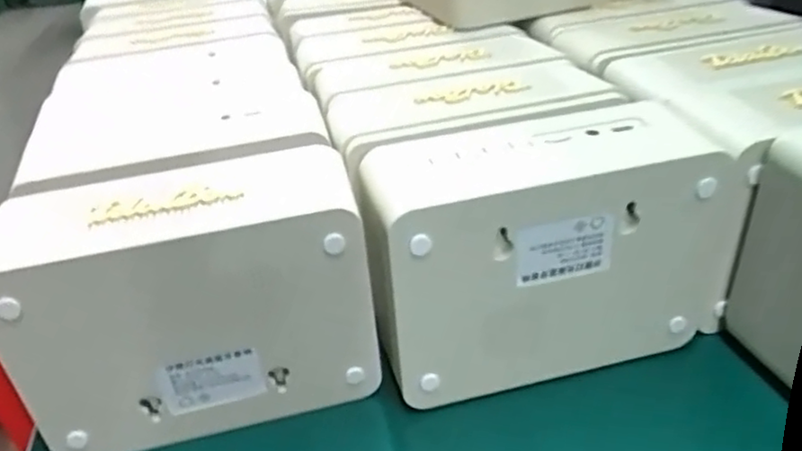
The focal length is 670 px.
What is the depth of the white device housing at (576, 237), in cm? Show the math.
Endpoints: (370, 273), (745, 208)
Physical size: about 16.5 cm
Size in the image = sqrt((745 - 370)^2 + (273 - 208)^2) = 381 px
Distance from the camera = focal length * physical size / size in the image = 670 * 16.5 / 381 = 29.0 cm
